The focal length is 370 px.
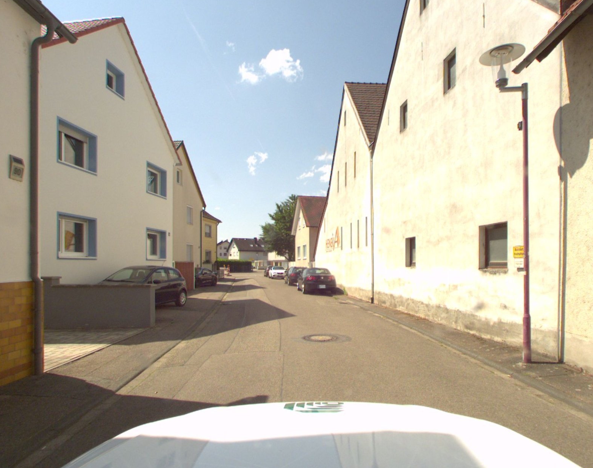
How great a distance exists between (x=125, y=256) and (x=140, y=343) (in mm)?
8009

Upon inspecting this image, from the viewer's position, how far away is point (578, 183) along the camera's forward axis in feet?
17.4

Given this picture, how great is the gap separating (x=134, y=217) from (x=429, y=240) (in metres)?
11.5

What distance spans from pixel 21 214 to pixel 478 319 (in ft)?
26.9

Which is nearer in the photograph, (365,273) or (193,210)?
(365,273)

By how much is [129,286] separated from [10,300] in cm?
437

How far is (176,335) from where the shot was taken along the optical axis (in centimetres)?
834

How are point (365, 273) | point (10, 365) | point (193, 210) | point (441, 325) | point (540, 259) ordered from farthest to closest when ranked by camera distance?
point (193, 210) → point (365, 273) → point (441, 325) → point (540, 259) → point (10, 365)

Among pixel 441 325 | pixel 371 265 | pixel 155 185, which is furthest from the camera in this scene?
pixel 155 185

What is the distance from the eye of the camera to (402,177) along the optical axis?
11818 millimetres

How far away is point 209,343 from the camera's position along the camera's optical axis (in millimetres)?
7311

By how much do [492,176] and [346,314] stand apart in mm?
5580

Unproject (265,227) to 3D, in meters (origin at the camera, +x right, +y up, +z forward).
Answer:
(-4.14, 0.67, 50.05)

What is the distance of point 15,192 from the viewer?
5.00 m

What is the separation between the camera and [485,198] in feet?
24.8

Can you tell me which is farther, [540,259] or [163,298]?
[163,298]

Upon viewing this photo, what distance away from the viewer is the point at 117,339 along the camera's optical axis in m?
7.64

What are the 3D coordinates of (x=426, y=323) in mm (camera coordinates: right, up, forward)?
(3388, -2303, 9241)

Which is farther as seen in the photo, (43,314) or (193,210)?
(193,210)

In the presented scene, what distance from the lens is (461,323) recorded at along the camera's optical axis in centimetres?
820

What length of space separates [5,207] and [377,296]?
1179 centimetres

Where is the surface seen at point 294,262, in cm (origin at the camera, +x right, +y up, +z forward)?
(-17, -343, 4388)

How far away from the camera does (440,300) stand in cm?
919
